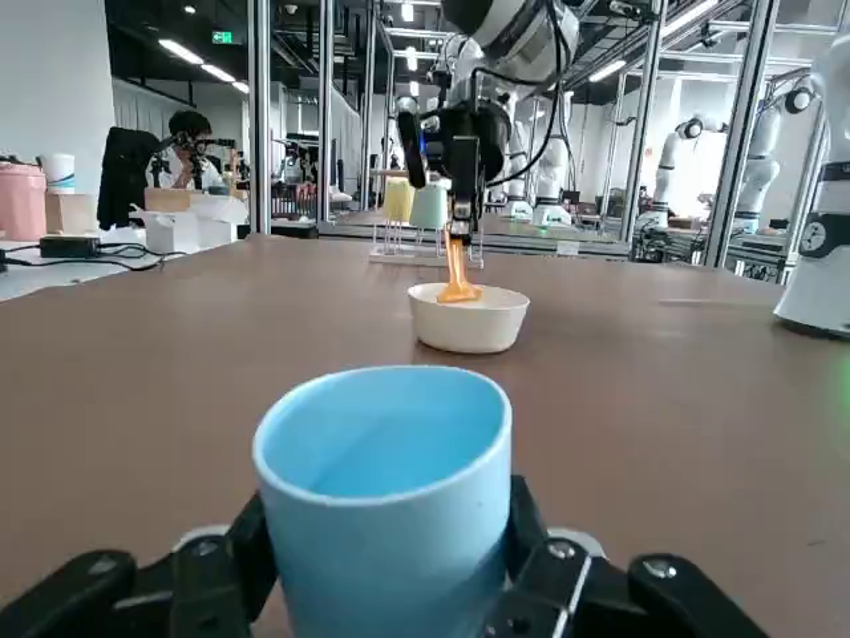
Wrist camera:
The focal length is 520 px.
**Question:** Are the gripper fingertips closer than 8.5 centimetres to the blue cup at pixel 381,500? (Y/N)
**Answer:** Y

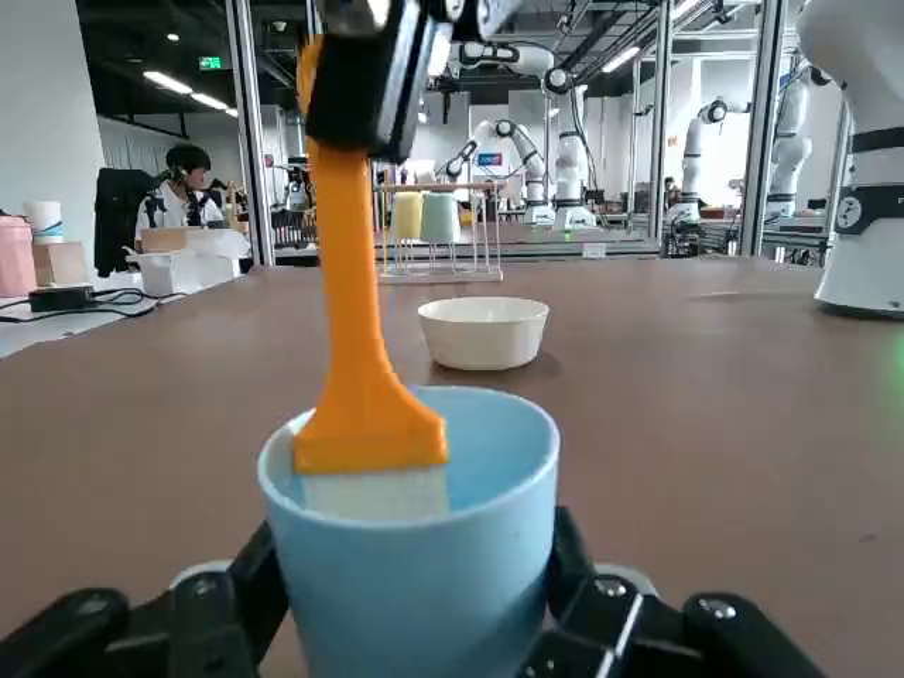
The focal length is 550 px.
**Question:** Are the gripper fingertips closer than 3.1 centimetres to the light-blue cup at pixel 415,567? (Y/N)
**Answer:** N

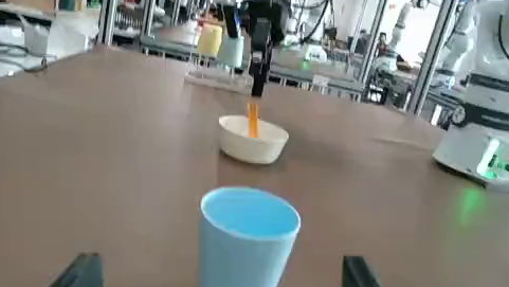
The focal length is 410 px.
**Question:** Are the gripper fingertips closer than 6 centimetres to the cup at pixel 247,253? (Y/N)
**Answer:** N

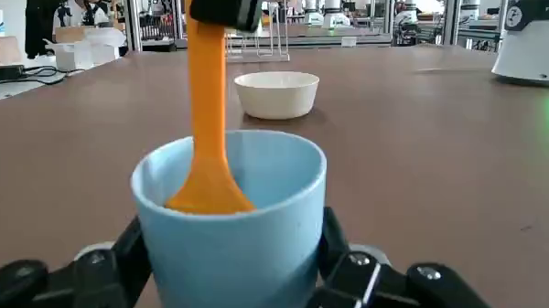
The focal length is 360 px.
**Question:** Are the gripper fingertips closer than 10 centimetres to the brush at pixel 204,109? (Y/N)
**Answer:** Y

